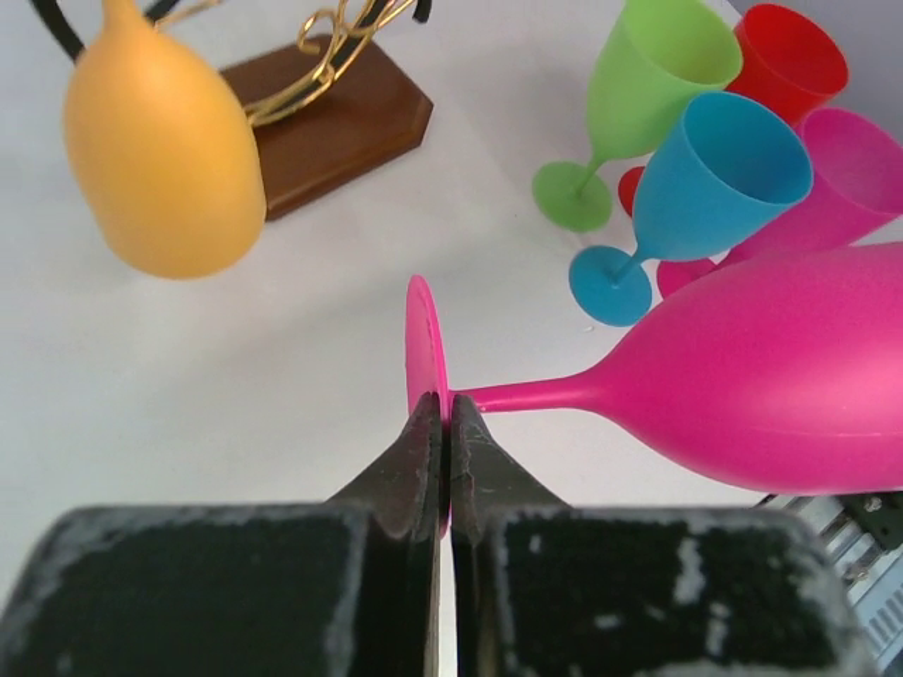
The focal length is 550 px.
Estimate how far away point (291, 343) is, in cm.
37.4
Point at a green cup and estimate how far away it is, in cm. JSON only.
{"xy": [669, 52], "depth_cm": 37.7}
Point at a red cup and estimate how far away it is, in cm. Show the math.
Location: (795, 62)
Edge pixels: (736, 37), (838, 92)
Apparent span = √((838 - 736)² + (92 - 37)²) = 116 px
Actual span ≈ 8.0 cm
Depth = focal length × actual span / apparent span = 550 × 8.0 / 116 = 37.9 cm
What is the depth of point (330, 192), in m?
0.430
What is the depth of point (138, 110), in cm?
20.2
